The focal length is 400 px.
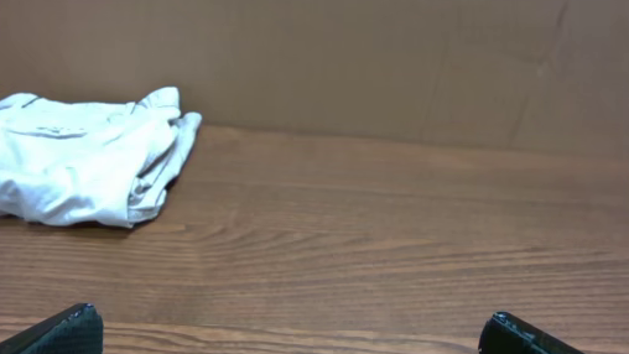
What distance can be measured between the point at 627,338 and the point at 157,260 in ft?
1.29

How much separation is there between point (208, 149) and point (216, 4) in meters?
0.19

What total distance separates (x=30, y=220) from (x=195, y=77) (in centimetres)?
29.7

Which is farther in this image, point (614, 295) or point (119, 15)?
point (119, 15)

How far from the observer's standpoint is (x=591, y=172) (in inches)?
23.94

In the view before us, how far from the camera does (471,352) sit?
0.30 meters

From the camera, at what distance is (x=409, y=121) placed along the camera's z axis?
0.62 m

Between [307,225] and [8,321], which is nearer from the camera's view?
[8,321]

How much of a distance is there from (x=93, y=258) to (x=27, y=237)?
7.1 centimetres

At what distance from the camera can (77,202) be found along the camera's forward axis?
344mm

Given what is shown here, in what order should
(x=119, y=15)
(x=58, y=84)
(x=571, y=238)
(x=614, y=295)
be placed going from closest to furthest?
(x=614, y=295), (x=571, y=238), (x=119, y=15), (x=58, y=84)

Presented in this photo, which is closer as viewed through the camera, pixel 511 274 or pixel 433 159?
pixel 511 274

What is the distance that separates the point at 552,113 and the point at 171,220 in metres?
0.57

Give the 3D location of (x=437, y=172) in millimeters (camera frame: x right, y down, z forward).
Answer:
(165, -6, 551)

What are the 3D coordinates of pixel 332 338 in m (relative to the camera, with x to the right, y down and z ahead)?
(0.013, 0.119, 0.294)

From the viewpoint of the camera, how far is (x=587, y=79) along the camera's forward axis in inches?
23.65

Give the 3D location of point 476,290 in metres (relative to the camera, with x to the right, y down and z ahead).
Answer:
(0.142, 0.100, 0.359)

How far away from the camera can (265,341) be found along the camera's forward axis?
285mm

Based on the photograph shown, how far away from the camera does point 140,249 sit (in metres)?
0.35

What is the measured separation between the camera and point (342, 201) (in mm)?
461

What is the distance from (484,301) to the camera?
13.70 inches

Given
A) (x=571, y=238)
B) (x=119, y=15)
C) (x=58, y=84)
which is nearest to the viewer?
(x=571, y=238)

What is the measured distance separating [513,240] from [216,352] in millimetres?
324
